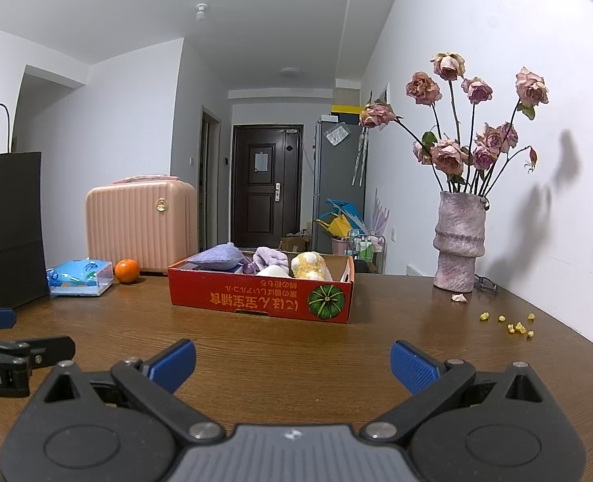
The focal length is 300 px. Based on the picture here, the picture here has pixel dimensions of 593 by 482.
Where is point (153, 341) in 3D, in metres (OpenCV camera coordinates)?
(-0.201, 0.137, 0.371)

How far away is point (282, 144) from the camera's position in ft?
15.882

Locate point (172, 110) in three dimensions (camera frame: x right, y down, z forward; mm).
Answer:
(-1239, -1349, 2657)

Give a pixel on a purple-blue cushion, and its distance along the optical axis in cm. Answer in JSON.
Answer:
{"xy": [219, 255], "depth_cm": 53.2}

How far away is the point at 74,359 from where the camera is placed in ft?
0.956

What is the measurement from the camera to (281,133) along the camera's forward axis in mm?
4795

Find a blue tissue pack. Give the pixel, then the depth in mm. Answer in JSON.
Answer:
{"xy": [80, 279], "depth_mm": 502}

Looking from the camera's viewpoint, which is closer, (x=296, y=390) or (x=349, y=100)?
(x=296, y=390)

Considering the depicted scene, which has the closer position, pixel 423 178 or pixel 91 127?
pixel 423 178

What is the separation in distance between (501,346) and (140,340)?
21.62 inches

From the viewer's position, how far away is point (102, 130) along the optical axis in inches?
105.67

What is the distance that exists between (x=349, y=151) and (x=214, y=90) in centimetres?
219.2

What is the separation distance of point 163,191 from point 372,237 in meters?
1.743

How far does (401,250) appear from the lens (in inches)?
71.14

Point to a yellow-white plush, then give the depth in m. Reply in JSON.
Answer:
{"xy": [312, 266], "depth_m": 0.531}

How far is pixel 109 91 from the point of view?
2.620 meters

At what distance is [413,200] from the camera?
1620 mm

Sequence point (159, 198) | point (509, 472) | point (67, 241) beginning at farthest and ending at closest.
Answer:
1. point (67, 241)
2. point (159, 198)
3. point (509, 472)

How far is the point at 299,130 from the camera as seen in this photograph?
477.7 centimetres

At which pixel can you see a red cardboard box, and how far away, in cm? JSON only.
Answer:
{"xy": [259, 301], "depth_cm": 48.3}

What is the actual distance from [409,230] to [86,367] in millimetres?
1701

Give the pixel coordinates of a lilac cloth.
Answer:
(269, 257)

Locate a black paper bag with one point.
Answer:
(5, 227)
